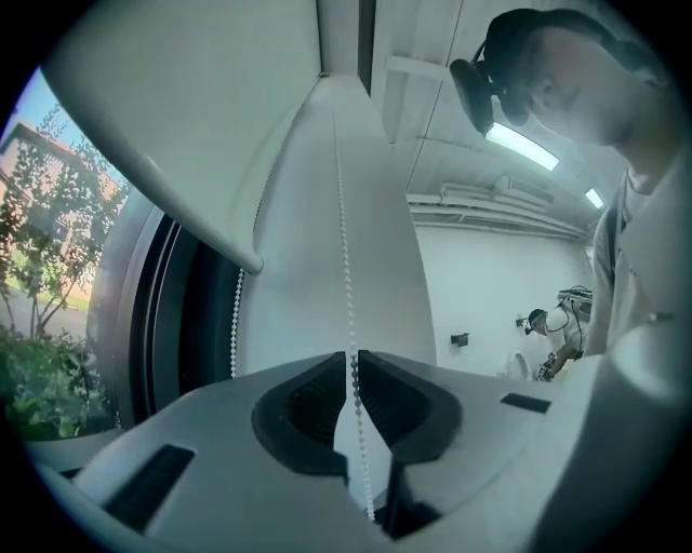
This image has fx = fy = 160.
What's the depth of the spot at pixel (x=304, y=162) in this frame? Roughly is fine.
26 cm
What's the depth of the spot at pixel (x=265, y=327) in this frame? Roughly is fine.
17 cm
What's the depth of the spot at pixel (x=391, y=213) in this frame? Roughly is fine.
21 cm
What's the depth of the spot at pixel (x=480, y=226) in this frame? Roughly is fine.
191 cm
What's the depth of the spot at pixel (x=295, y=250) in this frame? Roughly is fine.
20 cm
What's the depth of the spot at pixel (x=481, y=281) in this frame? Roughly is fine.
176 cm
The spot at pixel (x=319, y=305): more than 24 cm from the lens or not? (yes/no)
no
